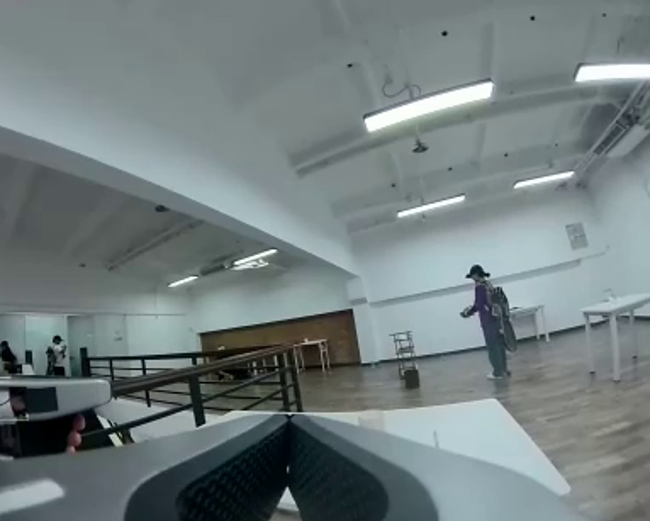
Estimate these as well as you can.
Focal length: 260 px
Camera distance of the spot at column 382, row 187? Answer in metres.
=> 4.709
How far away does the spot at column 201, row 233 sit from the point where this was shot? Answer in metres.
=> 4.932
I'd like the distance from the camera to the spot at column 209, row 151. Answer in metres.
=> 1.996
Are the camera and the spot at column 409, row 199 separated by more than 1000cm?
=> no
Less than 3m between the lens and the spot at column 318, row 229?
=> no
